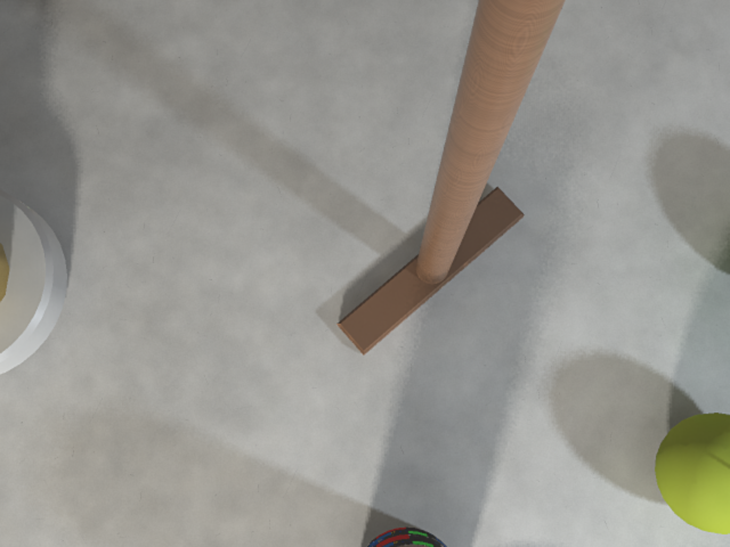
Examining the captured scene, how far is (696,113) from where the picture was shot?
2.125 feet

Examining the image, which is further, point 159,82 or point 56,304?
point 159,82

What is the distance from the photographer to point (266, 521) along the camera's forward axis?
590mm

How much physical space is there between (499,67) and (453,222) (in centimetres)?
18.5

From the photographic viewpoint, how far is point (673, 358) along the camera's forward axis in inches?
24.00

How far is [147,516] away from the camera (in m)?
0.591

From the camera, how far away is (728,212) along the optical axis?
63.1 cm

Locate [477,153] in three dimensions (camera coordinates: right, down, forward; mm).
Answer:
(45, -49, 336)

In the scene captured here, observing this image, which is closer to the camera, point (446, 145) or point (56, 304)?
point (446, 145)

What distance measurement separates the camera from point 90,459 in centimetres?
59.9

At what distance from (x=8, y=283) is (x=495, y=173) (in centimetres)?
36.7

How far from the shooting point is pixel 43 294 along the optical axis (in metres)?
0.589

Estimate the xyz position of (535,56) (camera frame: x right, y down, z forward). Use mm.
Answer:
(53, -67, 257)

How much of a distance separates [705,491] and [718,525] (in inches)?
1.05

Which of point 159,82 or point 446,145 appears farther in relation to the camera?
point 159,82

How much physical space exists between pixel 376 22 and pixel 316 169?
0.434ft

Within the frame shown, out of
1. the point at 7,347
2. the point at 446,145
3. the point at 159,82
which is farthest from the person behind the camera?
the point at 159,82

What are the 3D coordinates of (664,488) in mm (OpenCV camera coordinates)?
(199, 143, 551)

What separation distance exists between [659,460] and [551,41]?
0.331m

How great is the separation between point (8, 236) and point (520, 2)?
0.482m

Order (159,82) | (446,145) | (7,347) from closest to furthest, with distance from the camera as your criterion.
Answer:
1. (446,145)
2. (7,347)
3. (159,82)

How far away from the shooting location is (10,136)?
25.59 inches

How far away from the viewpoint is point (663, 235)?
2.062 ft
